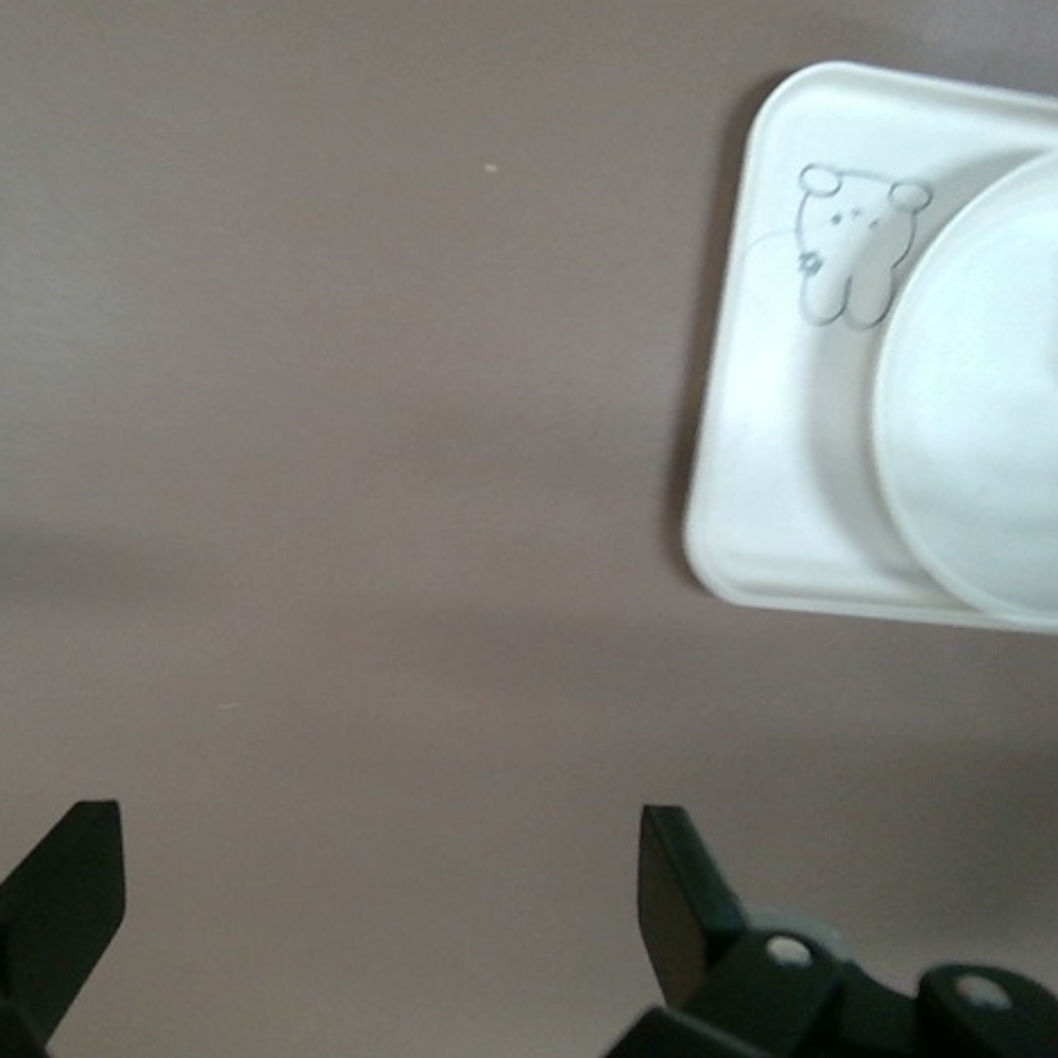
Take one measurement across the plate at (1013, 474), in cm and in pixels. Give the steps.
Real size: about 19.7 cm
Opposite edges: (1012, 171), (1012, 617)
Size in the image = 617 - 171 = 446 px
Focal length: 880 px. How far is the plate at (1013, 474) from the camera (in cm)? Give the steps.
Depth = focal length * real size / size in the image = 880 * 19.7 / 446 = 38.9 cm
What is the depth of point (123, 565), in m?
0.35
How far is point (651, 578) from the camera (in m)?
0.39
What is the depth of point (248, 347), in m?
0.35
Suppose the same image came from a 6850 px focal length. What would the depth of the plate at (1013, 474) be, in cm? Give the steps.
Depth = focal length * real size / size in the image = 6850 * 19.7 / 446 = 302.6 cm
